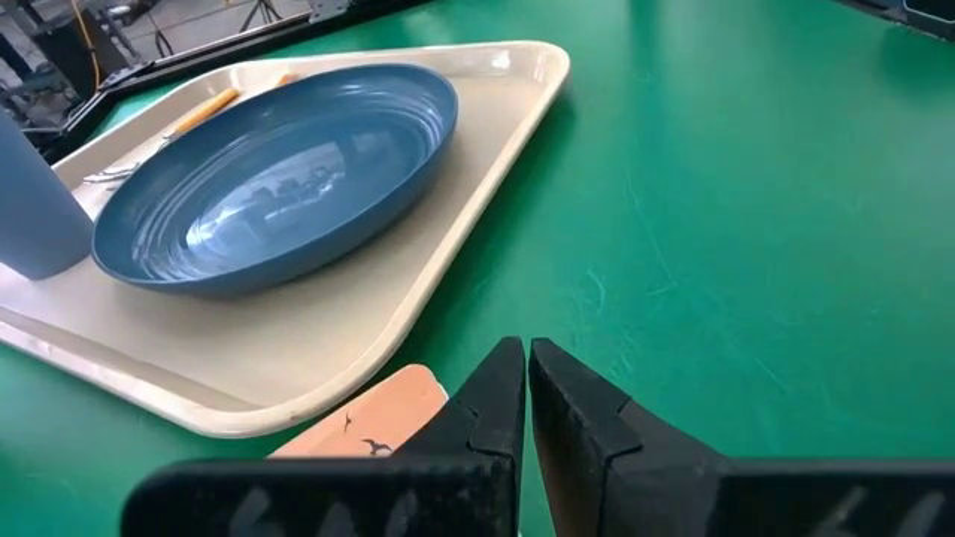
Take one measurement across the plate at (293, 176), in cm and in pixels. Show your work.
Real size ≈ 22.2 cm
Edges: (100, 267), (457, 104)
Apparent size = √((457 − 100)² + (267 − 104)²) = 392 px
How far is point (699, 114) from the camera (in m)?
0.29
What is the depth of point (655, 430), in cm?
6.4
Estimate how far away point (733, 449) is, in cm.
15.4
